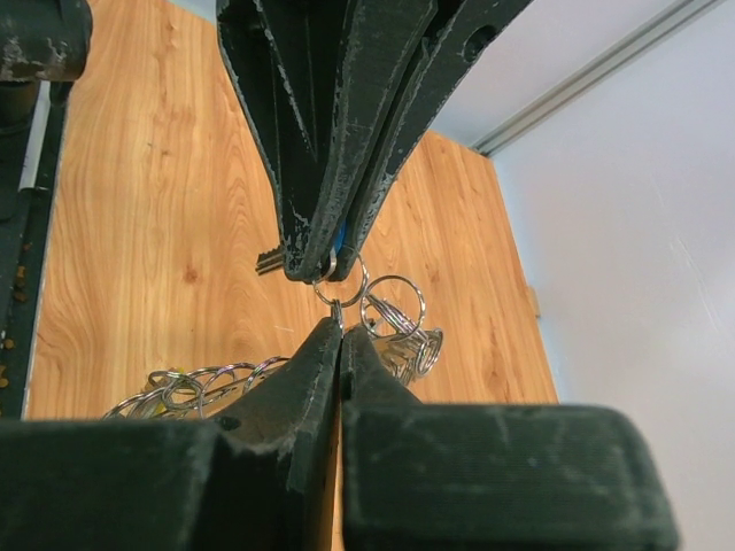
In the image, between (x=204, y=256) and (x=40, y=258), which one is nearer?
(x=40, y=258)

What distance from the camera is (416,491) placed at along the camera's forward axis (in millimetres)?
31

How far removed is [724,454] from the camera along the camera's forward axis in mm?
615

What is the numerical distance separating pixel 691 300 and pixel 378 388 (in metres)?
0.728

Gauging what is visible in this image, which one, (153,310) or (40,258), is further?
(153,310)

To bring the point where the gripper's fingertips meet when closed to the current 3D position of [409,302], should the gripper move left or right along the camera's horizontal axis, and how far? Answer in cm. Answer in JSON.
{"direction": "right", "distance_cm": 6.1}

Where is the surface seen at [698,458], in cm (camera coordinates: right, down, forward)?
(42.7, 23.6, 63.5)

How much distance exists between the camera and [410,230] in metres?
0.695

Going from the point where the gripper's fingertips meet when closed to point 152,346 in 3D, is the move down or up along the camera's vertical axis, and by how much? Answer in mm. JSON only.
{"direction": "down", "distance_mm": 41}

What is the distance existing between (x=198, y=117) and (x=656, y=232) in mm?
644

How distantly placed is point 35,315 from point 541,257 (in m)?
0.740

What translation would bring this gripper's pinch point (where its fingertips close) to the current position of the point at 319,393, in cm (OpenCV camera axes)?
(-0.1, 0.4, -5.9)

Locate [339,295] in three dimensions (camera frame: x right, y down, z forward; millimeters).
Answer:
(-32, 23, 557)

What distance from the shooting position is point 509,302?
2.593 ft

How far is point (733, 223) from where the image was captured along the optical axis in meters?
0.650

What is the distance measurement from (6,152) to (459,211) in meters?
0.603

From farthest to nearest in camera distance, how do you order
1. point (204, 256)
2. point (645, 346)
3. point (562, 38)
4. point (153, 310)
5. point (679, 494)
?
point (562, 38) > point (645, 346) > point (679, 494) > point (204, 256) > point (153, 310)

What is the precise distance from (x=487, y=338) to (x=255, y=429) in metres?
0.673

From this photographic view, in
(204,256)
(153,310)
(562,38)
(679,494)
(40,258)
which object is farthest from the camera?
(562,38)

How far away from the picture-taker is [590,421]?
0.115 feet

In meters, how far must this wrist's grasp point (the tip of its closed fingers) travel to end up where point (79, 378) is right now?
0.300

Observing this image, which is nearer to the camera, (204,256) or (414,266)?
(204,256)

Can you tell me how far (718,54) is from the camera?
2.287ft

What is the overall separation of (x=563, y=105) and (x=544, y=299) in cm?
34.6

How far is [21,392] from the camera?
1.112ft

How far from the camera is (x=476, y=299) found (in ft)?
2.414

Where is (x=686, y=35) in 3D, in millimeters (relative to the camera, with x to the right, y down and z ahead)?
(478, -361, 735)
